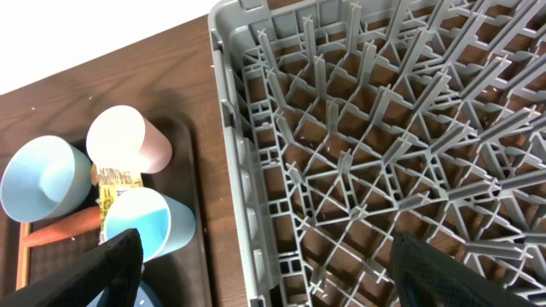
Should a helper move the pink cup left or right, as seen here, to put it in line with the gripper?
Right.
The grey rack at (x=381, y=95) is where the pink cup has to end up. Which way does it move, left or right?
Right.
